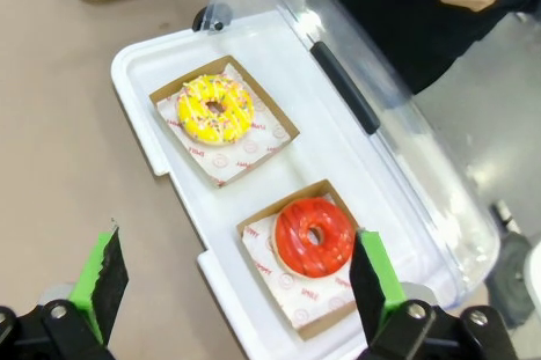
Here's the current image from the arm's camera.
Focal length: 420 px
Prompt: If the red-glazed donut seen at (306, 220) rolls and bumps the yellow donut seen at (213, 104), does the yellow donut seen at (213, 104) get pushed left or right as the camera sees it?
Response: left

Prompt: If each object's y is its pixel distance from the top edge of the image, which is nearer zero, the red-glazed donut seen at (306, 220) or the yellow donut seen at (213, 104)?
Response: the yellow donut

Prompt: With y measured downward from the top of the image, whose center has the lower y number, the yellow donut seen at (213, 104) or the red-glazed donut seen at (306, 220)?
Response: the yellow donut

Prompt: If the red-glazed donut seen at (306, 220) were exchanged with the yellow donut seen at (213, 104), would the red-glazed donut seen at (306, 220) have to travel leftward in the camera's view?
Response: yes

